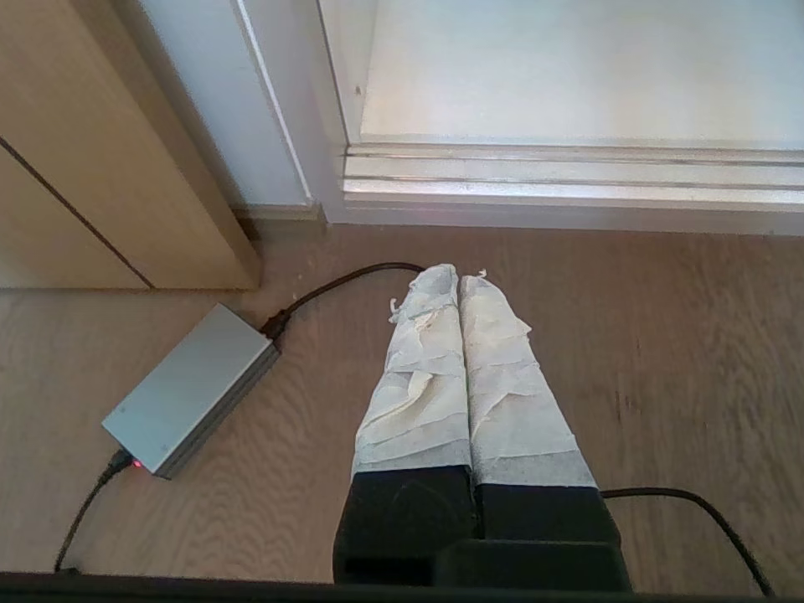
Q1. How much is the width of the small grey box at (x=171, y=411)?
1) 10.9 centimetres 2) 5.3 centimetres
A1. 1

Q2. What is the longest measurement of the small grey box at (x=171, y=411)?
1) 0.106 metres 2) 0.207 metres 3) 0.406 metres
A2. 2

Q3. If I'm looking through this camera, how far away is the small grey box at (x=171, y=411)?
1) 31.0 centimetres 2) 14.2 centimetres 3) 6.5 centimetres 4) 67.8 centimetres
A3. 4

